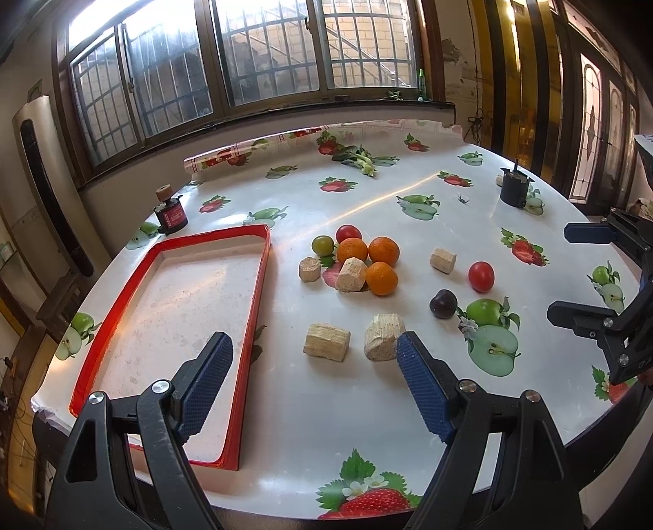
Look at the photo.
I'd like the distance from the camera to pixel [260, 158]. Around 0.667 m.
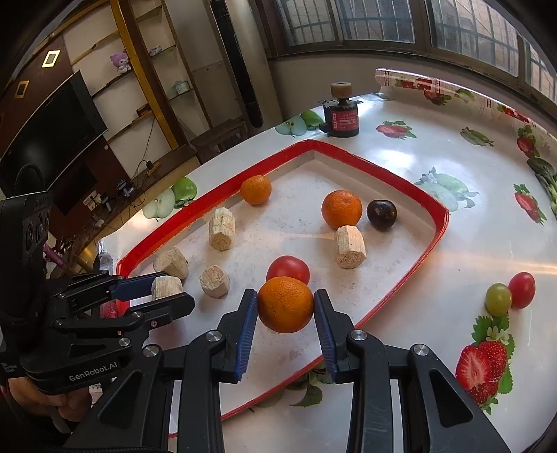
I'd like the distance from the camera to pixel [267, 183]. Around 0.232 m.
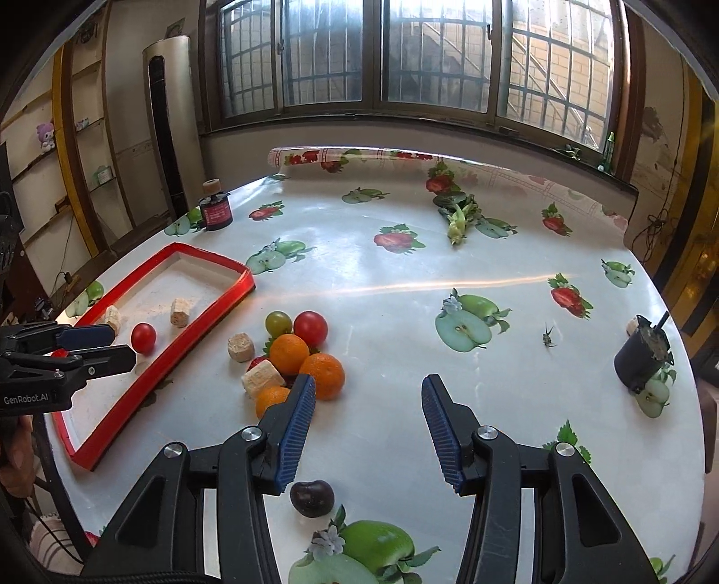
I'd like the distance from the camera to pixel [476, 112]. Around 1.001 m.
